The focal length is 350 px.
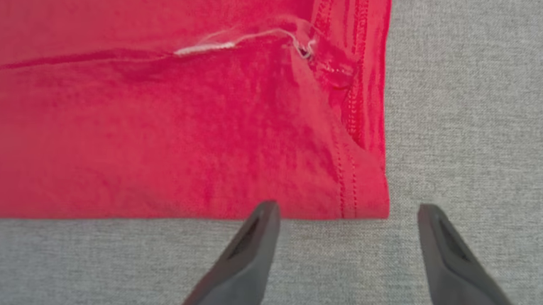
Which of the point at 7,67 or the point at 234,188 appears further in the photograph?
the point at 7,67

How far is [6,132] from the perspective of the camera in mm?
178

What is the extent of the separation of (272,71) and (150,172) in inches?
2.64

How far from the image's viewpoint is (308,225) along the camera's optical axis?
5.82 inches

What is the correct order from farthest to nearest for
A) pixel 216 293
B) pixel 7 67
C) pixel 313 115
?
pixel 7 67, pixel 313 115, pixel 216 293

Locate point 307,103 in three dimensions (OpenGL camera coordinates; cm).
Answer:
(1.4, 1.9, -13.3)

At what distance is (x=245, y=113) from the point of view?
0.151 metres

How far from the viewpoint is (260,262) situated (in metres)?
0.085

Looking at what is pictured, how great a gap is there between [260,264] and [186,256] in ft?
0.259

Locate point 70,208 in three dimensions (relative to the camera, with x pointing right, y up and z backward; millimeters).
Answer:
(-85, -25, -163)

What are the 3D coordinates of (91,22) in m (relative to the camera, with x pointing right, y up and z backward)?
(-0.084, 0.062, -0.185)

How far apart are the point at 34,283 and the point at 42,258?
0.011 metres

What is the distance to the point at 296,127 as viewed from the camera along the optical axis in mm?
135

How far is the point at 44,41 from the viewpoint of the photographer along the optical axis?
187 mm

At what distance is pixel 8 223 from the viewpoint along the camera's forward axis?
171mm

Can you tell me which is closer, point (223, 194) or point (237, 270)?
point (237, 270)

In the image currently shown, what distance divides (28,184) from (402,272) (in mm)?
167

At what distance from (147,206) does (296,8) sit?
111mm

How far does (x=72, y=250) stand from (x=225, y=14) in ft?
0.414

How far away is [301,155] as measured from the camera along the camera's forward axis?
13.3 cm

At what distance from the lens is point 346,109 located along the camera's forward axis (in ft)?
0.492

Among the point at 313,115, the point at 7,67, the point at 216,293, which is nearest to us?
the point at 216,293
